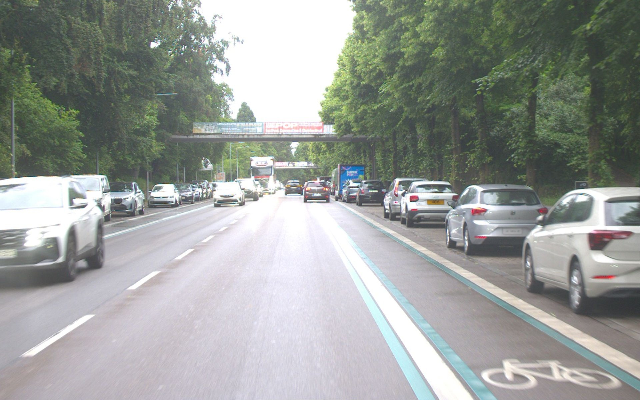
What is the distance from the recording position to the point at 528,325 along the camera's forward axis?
39.7 ft

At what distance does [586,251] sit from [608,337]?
1.72 meters

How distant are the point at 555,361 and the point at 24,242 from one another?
10.2 meters

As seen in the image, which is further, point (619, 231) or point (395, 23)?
point (395, 23)

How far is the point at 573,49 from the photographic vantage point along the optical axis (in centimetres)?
2719

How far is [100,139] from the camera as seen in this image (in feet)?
206

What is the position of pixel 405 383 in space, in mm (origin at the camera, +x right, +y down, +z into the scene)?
(655, 1389, 8497)

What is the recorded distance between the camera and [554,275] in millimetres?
14406

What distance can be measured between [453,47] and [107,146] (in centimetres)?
3021

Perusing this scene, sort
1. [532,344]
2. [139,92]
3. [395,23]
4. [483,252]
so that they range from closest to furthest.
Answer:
[532,344]
[483,252]
[395,23]
[139,92]

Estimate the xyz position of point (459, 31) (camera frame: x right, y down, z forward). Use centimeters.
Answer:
(419, -482, 3369)

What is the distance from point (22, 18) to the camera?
123ft

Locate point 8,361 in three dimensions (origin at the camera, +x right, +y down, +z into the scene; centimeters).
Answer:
(-260, 138, 959)

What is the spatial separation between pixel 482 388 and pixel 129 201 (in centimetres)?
4670

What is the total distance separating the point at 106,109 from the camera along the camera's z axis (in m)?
63.0

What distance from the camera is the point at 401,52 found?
143 ft

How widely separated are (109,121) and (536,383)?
5615 centimetres

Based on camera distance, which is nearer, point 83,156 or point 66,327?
point 66,327

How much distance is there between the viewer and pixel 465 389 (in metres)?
8.38

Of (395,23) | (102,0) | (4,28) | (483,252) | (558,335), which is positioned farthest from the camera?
(395,23)

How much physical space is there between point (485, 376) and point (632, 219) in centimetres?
442

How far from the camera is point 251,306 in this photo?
13.5m

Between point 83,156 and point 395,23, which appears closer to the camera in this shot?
point 395,23
